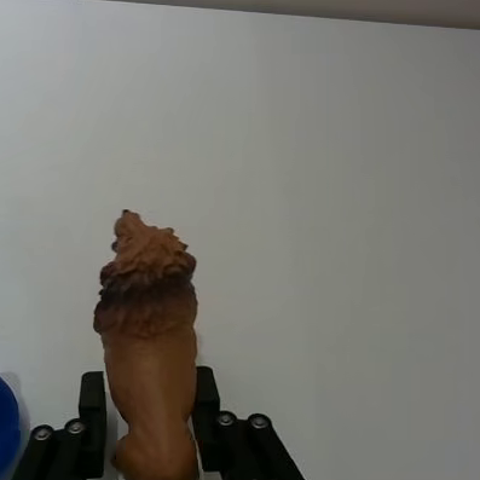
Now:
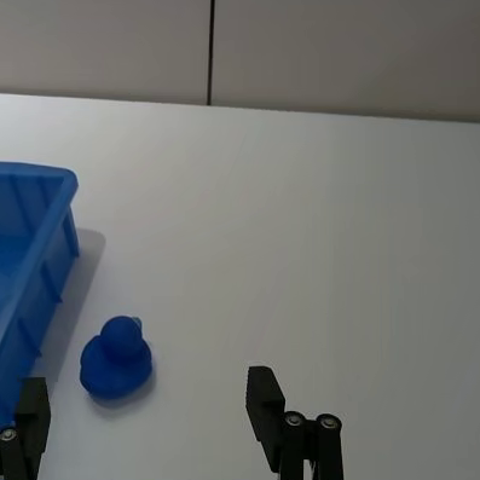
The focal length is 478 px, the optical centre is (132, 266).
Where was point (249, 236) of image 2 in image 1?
[158, 178]
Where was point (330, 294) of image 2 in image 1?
[287, 258]
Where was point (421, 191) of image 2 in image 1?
[370, 107]
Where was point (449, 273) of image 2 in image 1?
[430, 215]
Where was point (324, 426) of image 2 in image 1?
on the gripper
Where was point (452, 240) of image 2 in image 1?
[422, 169]
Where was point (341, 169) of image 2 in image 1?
[268, 81]
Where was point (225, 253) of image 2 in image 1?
[125, 207]
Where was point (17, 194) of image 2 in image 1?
out of view
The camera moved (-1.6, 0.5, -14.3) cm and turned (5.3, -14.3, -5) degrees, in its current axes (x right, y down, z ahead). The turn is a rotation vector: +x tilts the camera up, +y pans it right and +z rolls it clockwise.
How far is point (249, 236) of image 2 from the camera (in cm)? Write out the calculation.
Match in image 1: (158, 178)
Lens distortion: small
Without the rotation = (158, 178) rotated by (-5.3, 14.3, 5) degrees = (287, 228)
Shift in x = 287 - 249 = 38 px
Pixels from centre = 287 - 132 = 155 px
Depth = (focal length × move right - pixels from centre × move ahead) / shift = (478 × (-1.6) - 155 × (-14.3)) / 38 = (-764.8 - (-2216.5)) / 38 = 1451.7 / 38 = 38.2 cm
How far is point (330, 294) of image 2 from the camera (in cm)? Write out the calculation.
Match in image 1: (287, 258)
Lens distortion: small
Without the rotation = (287, 258) rotated by (-5.3, 14.3, 5) degrees = (433, 325)
Shift in x = 433 - 330 = 103 px
Pixels from centre = 433 - 132 = 301 px
Depth = (focal length × move right - pixels from centre × move ahead) / shift = (478 × (-1.6) - 301 × (-14.3)) / 103 = (-764.8 - (-4304.3)) / 103 = 3539.5 / 103 = 34.4 cm
